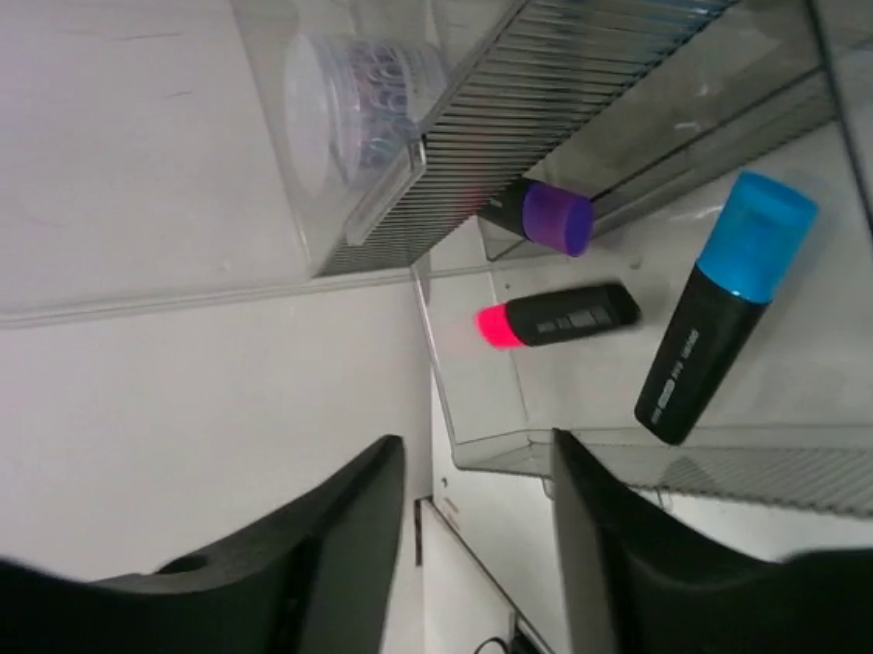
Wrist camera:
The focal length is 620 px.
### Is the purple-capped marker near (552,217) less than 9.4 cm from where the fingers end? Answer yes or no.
no

